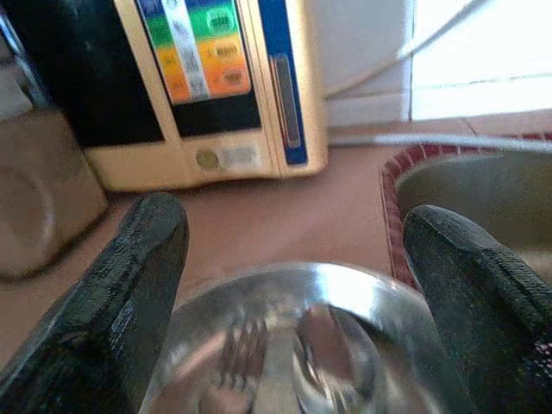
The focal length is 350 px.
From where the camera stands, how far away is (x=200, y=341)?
173mm

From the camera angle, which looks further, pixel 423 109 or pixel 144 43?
pixel 423 109

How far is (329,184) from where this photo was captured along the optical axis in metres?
0.328

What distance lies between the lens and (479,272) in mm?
69

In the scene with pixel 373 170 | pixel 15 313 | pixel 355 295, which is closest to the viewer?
pixel 355 295

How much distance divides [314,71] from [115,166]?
201 millimetres

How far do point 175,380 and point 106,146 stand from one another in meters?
0.230

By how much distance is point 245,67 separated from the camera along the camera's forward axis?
0.261 meters

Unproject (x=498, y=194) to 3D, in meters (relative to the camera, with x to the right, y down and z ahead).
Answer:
(0.226, -0.010, 0.360)

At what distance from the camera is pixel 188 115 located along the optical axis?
11.24 inches

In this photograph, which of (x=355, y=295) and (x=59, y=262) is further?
(x=59, y=262)

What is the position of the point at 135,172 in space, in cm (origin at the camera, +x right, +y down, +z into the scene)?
(-13.5, -3.0, 32.4)

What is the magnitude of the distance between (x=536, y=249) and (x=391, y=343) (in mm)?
333

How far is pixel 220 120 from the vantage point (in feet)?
0.935

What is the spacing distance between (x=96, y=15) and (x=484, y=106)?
40.6 cm

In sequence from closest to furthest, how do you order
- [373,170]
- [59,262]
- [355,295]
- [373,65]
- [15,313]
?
1. [355,295]
2. [15,313]
3. [59,262]
4. [373,170]
5. [373,65]

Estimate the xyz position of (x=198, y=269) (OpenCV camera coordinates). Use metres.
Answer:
(-0.060, 0.047, 0.254)

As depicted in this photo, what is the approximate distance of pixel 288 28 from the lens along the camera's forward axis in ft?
0.805

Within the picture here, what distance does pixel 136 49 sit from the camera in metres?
0.262

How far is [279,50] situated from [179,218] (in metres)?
0.202

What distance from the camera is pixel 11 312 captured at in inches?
9.65

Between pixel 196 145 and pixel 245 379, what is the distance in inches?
7.78

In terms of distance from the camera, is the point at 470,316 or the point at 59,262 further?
the point at 59,262
